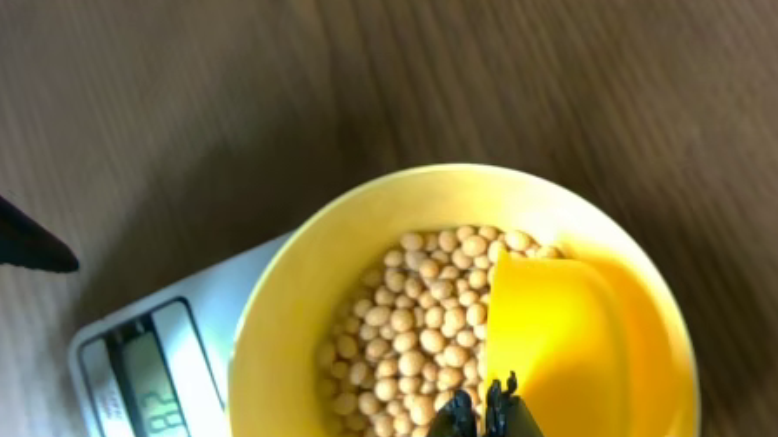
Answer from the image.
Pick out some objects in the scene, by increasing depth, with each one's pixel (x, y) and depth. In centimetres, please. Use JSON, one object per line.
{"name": "beige round bean", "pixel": [430, 340], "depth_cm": 17.7}
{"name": "beige round bean", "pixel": [409, 364], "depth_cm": 17.7}
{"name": "beige round bean", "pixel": [385, 390], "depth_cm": 17.9}
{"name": "beige round bean", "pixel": [387, 368], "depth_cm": 17.9}
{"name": "beige round bean", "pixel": [375, 350], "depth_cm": 18.0}
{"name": "beige round bean", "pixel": [343, 404], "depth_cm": 18.1}
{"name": "beige round bean", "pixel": [359, 369], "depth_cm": 18.1}
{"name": "beige round bean", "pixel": [326, 356], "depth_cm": 18.2}

